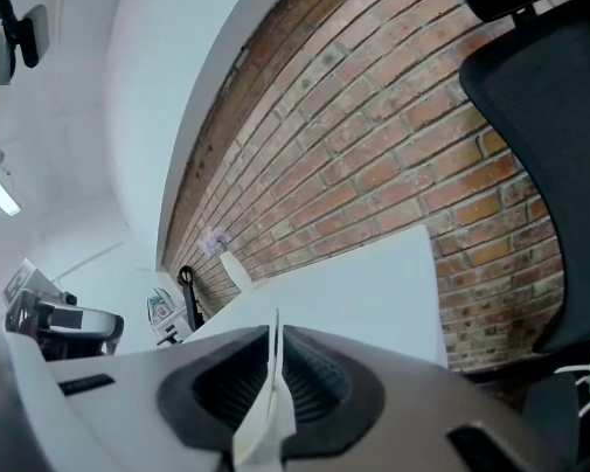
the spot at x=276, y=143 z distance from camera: 51.2 centimetres
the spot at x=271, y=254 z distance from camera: 74.1 centimetres
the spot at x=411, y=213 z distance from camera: 40.2 centimetres
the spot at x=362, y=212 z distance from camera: 46.8 centimetres
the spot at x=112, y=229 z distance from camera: 198.1 centimetres
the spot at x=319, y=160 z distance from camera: 46.9 centimetres
